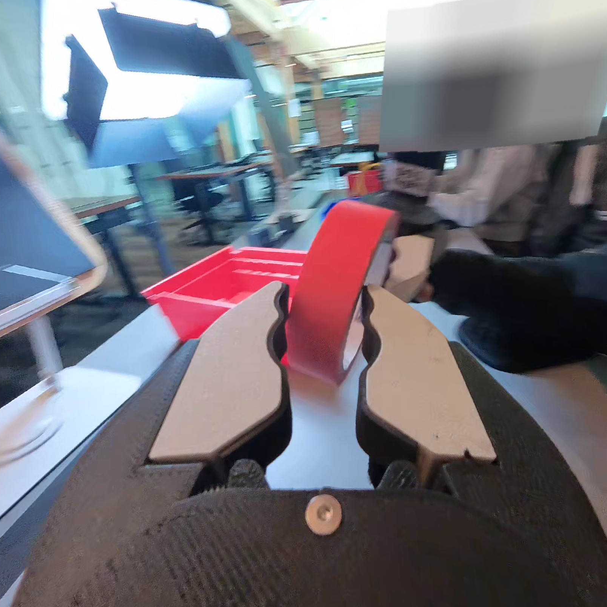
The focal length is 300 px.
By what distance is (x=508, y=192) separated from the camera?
871 mm

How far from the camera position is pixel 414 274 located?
201mm

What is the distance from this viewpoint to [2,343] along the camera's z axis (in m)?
2.071

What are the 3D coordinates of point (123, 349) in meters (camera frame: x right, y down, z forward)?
(-0.304, 0.079, 0.547)

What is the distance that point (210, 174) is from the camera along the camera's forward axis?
10.092ft

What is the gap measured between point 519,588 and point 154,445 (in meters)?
0.068

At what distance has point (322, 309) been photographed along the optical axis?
0.395ft

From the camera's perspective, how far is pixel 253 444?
0.223ft

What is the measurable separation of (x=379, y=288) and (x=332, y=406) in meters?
0.287

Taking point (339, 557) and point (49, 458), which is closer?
point (339, 557)

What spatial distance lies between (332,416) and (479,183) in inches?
34.14

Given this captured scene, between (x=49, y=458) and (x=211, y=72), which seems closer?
(x=49, y=458)

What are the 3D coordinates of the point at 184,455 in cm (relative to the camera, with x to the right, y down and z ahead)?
(-2.4, 3.1, 6.4)

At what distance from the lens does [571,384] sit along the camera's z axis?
1.141ft

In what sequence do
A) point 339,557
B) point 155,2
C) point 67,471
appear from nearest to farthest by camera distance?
point 339,557 < point 67,471 < point 155,2

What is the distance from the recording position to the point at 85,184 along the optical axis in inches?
197.63

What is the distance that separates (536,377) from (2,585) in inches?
22.29

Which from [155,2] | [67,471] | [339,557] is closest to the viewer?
[339,557]

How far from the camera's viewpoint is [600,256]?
33.1 centimetres

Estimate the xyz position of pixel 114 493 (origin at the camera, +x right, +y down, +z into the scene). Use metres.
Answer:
(-0.034, 0.035, 0.058)

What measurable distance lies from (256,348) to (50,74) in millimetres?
595

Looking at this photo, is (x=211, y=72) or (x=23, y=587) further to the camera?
(x=211, y=72)

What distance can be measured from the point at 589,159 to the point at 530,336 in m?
0.795
